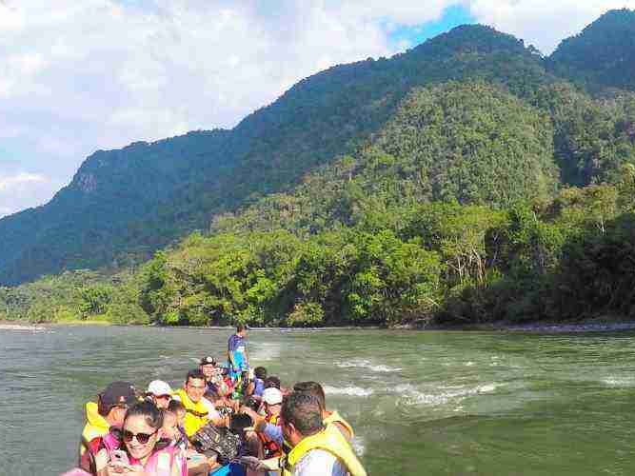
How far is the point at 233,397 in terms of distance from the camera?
43.2ft

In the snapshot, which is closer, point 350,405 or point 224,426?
point 224,426

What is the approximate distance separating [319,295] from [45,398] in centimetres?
5536

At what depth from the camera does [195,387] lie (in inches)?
307

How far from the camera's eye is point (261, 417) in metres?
6.77

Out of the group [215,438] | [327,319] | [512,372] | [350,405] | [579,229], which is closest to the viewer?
[215,438]

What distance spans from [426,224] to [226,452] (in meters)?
64.5

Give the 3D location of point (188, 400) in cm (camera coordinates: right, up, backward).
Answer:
(-163, -206, -785)

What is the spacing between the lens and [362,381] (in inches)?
779

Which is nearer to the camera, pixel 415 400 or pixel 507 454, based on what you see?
pixel 507 454

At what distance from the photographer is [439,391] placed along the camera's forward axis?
1694 centimetres

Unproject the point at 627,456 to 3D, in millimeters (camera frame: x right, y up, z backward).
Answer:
(5040, -3549, -9783)

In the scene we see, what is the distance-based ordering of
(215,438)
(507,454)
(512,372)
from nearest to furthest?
(215,438) < (507,454) < (512,372)

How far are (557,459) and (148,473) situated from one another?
791cm

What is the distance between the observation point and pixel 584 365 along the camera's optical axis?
2027 centimetres

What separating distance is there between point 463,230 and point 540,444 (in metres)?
54.9

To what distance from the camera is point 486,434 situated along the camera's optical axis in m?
11.6

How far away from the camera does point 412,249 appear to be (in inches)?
2507

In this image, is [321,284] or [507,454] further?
[321,284]

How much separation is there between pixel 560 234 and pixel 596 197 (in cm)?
801

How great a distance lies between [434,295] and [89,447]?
54074 millimetres

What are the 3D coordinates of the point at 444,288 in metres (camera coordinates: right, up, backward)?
(12.25, -4.93, -58.92)

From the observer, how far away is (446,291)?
5773 centimetres
